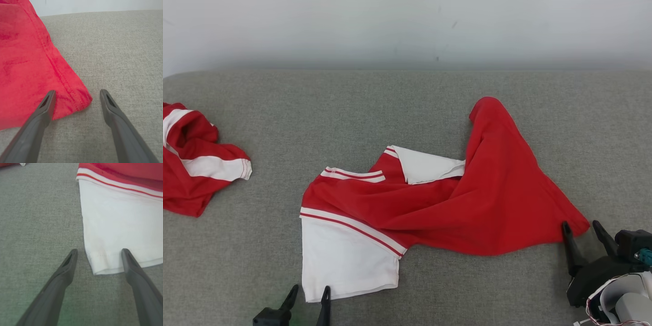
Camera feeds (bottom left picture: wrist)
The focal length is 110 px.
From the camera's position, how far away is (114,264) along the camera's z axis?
9.8cm

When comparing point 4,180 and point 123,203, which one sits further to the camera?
point 4,180

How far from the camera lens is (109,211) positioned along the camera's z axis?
0.13 metres

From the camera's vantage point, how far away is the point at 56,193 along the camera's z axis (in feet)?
0.49

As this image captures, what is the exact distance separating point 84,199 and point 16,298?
0.396ft

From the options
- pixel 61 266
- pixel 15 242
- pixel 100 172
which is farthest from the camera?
pixel 100 172

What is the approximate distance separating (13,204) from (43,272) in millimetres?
95

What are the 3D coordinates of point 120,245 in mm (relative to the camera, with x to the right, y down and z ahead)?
(40, 1, 108)

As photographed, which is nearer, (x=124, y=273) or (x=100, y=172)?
(x=124, y=273)

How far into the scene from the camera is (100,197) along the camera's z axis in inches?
5.29

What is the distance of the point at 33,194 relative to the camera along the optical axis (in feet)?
0.49

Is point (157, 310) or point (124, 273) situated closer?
point (157, 310)

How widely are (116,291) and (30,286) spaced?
2.76 inches

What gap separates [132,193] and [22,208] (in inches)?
5.29

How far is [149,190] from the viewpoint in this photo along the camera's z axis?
0.429ft

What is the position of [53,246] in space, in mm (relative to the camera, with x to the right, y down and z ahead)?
(-26, 2, 111)

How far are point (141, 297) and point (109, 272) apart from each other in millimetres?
36

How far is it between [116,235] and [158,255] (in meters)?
0.05

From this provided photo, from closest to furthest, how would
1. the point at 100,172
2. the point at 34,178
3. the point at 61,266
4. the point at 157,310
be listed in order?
the point at 157,310 → the point at 61,266 → the point at 100,172 → the point at 34,178

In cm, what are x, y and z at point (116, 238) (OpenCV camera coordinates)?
(3.6, -0.6, 11.2)

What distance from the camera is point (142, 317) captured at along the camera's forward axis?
5.7 cm

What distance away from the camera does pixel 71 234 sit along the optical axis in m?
0.12

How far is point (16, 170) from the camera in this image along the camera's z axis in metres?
0.19
